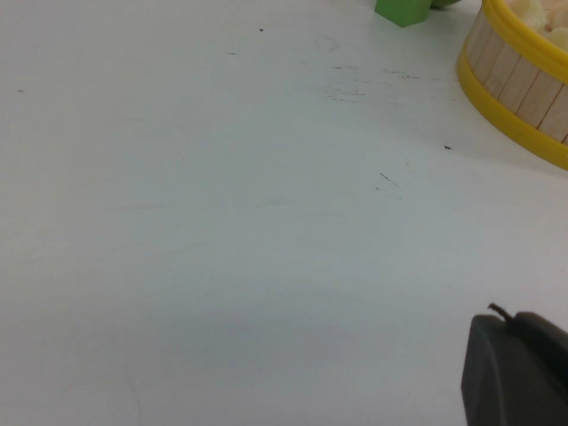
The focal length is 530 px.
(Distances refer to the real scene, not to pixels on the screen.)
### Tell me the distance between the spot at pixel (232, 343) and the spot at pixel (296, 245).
approx. 6 cm

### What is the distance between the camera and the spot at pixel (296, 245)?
approx. 26 cm

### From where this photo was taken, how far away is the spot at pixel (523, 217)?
approx. 31 cm

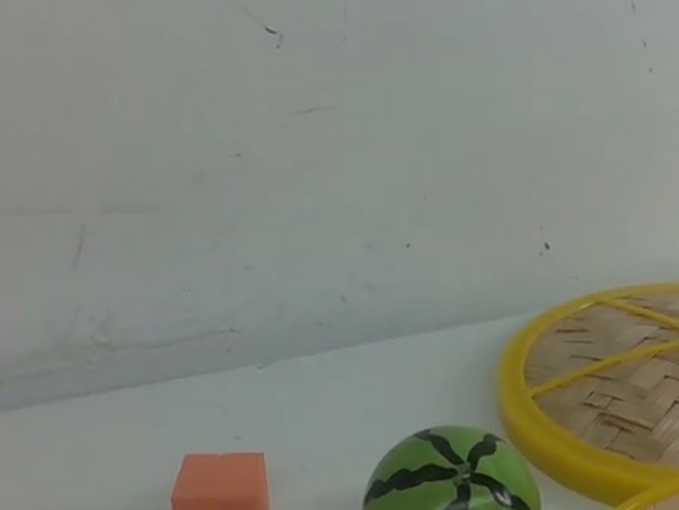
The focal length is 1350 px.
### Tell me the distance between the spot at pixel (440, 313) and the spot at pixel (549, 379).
approx. 14 cm

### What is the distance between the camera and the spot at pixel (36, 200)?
approx. 73 cm

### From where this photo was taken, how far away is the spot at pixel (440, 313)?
approx. 82 cm

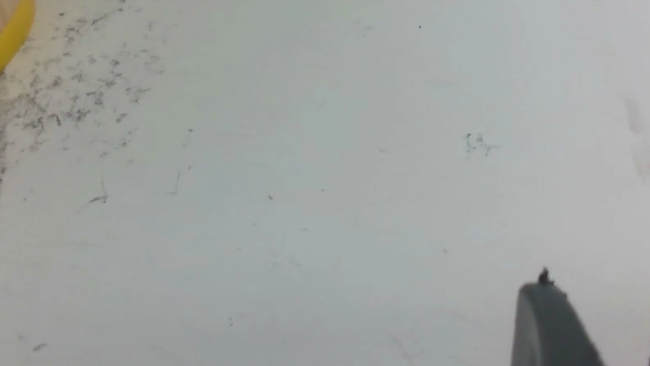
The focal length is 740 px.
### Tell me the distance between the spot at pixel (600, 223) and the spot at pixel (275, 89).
approx. 16 cm

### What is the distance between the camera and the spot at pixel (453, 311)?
approx. 25 cm

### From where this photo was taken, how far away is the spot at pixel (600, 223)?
approx. 27 cm

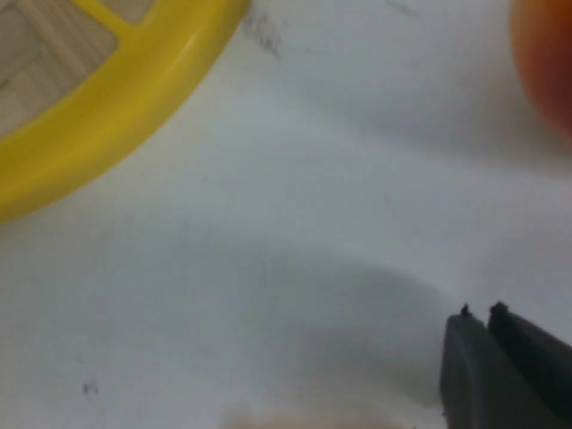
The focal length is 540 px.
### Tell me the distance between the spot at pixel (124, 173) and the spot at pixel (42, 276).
approx. 4 cm

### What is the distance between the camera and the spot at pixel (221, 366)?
approx. 14 cm

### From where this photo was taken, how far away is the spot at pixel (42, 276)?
approx. 15 cm

